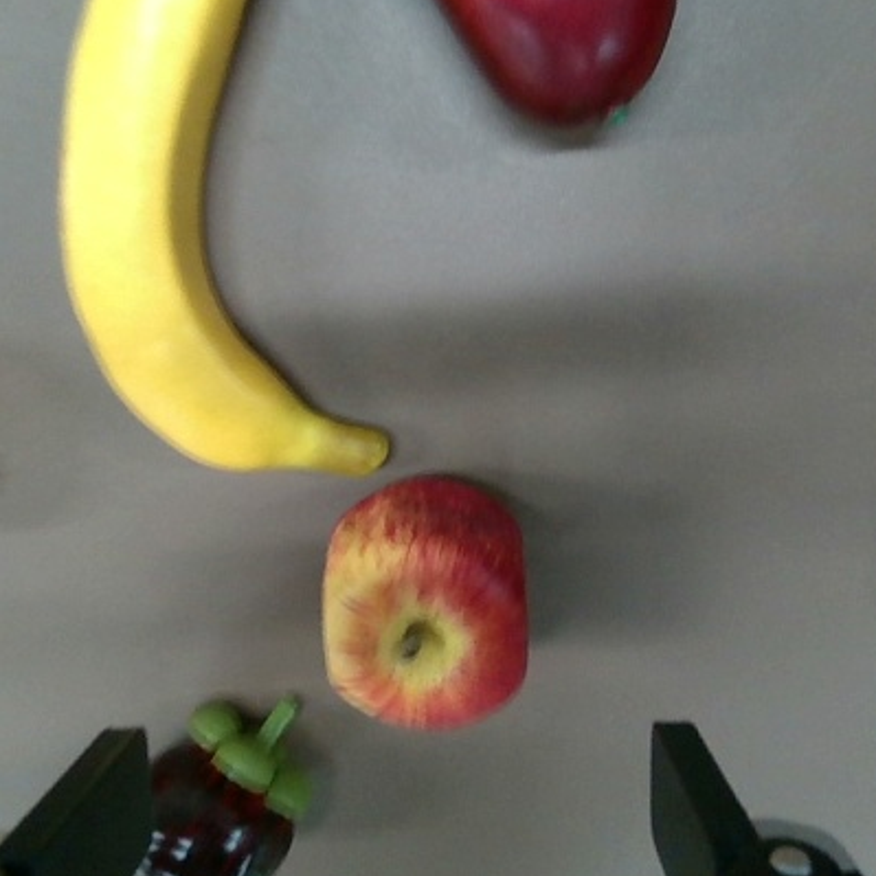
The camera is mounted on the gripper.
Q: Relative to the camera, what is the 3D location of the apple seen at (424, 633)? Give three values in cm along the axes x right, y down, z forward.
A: (-1.0, 6.2, 24.9)
